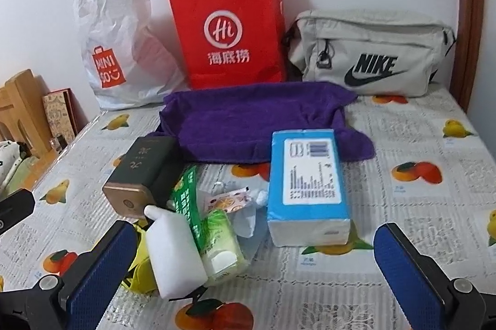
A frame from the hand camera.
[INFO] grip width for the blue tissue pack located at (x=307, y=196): 8.6 centimetres.
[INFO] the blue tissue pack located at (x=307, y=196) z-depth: 30.2 centimetres.
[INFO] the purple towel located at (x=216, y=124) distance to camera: 54.8 centimetres.
